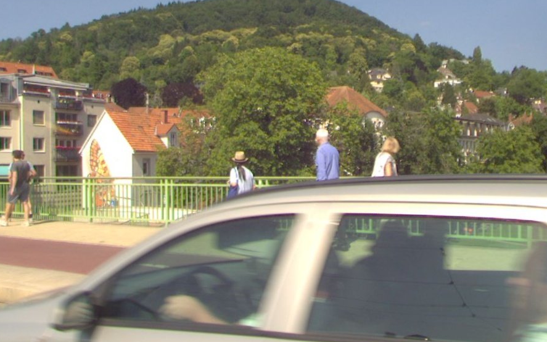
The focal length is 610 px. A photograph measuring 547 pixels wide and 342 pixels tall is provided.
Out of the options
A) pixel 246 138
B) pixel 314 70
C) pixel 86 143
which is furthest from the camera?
pixel 86 143

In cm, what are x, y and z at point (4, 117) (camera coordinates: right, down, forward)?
(-2930, -561, 6681)

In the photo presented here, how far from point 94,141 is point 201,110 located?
25.9 meters

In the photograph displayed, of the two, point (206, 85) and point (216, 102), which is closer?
point (216, 102)

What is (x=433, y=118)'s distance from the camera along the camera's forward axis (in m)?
56.4

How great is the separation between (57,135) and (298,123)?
3933 centimetres

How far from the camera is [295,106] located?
36676 mm

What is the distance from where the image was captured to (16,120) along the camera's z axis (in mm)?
63651

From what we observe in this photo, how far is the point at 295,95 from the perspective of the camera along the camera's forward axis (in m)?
41.0

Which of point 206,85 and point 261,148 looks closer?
point 261,148

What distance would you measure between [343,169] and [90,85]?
67755mm

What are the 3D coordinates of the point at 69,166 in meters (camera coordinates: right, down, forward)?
(-22.71, -0.52, 68.20)

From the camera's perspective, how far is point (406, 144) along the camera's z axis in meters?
56.7

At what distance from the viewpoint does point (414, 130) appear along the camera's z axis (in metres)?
59.9

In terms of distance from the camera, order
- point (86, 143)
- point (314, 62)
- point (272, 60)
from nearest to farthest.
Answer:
point (272, 60) → point (314, 62) → point (86, 143)

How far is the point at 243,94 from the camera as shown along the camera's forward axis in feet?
122

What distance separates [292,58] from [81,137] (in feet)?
113

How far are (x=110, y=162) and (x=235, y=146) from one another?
28319 millimetres

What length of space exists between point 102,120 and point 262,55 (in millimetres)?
26602

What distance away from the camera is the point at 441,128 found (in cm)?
6411

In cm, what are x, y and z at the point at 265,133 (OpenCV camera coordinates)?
(-44, -212, 3529)

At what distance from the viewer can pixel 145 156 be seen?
196ft

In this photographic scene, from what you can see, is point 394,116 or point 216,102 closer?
point 216,102
